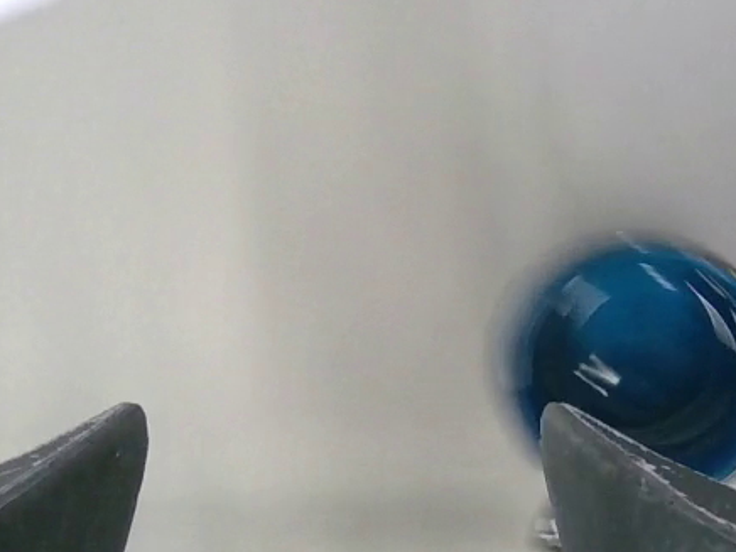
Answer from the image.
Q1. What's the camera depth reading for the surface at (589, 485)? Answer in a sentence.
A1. The camera sees the surface at (589, 485) at a depth of 4.6 inches.

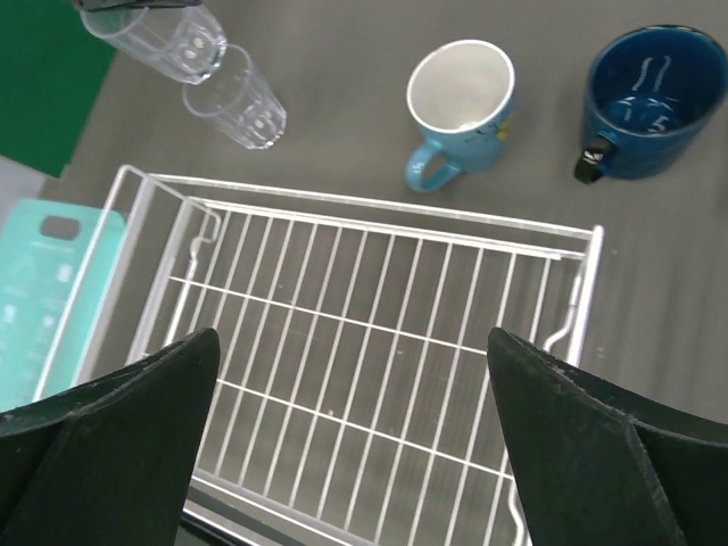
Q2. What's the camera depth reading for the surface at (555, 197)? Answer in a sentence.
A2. The camera sees the surface at (555, 197) at a depth of 15.8 inches.

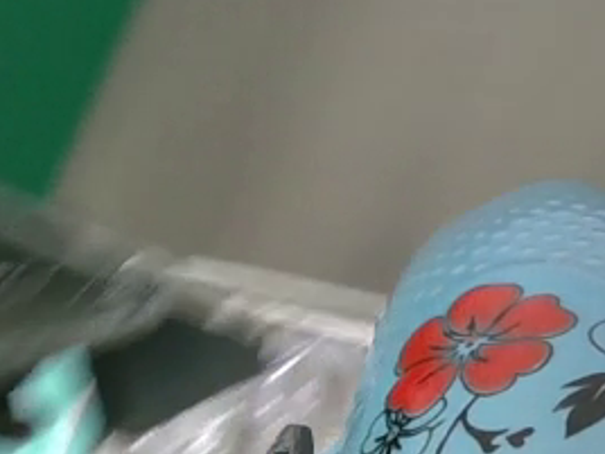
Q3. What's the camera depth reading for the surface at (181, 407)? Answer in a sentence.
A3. The camera sees the surface at (181, 407) at a depth of 12.8 inches.

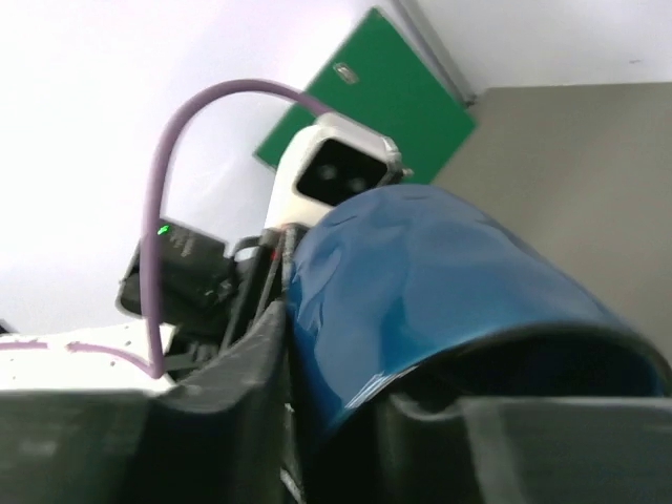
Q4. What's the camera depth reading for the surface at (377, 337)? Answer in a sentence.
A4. The camera sees the surface at (377, 337) at a depth of 3.3 inches.

